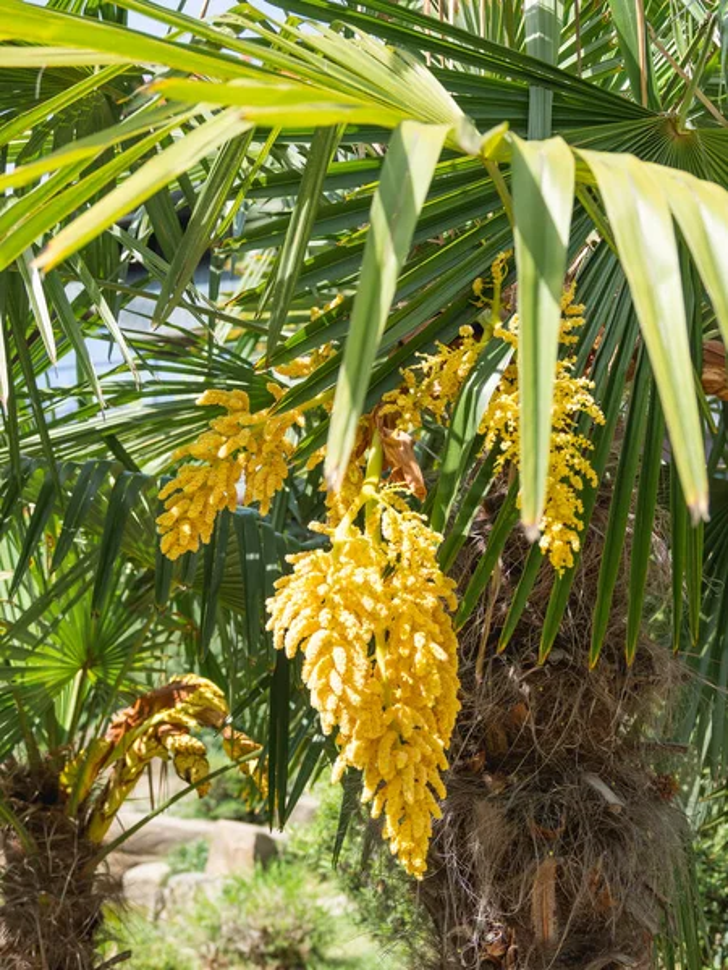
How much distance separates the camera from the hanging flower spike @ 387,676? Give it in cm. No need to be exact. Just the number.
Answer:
186
